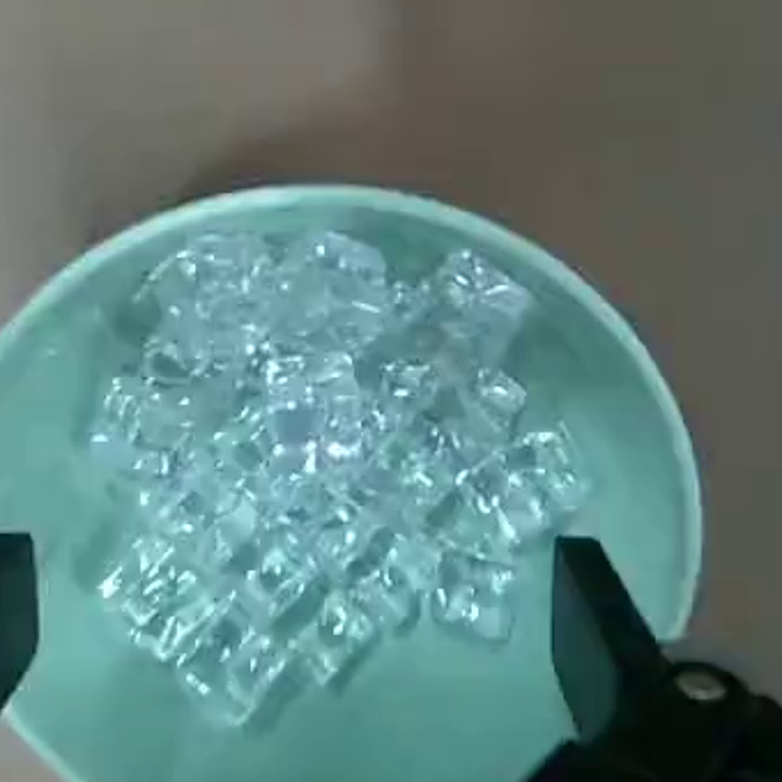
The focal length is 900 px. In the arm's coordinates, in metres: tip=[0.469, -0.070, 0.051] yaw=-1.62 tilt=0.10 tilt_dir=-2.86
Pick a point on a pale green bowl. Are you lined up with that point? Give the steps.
Pale green bowl: pixel (442, 718)
Spot straight below the gripper: (305, 456)
Offset right in the image ≈ 0.029 m
Offset up in the image ≈ -0.054 m
Image right, in the arm's axes = (cos(yaw), sin(yaw)) = (cos(-1.62), sin(-1.62)) = (-0.049, -0.999)
Image up, in the arm's axes = (-sin(yaw), cos(yaw)) = (0.999, -0.049)
Move = offset right · image right + offset up · image up = 0.029 · (-0.049, -0.999) + (-0.054) · (0.999, -0.049) = (-0.055, -0.026) m
Goal = tip + move = (0.469, -0.070) + (-0.055, -0.026) = (0.414, -0.096) m
Distance to move = √((-0.055)² + (-0.026)²) = 0.061 m
Lined up (within 0.02 m)? 0.061 ≥ 0.02, so no
